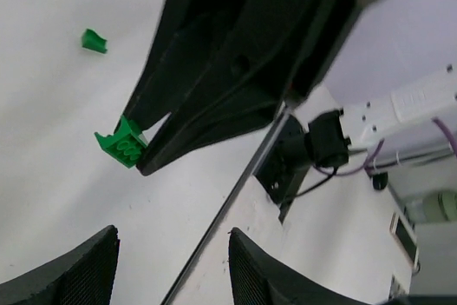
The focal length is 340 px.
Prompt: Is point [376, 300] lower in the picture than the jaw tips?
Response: Yes.

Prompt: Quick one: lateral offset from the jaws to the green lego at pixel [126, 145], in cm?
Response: 2.2 centimetres to the left to line up with the green lego at pixel [126, 145].

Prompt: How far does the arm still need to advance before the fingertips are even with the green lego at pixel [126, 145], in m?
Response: Close to 0.036 metres.

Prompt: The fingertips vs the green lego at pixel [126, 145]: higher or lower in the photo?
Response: The fingertips are lower in the photo.

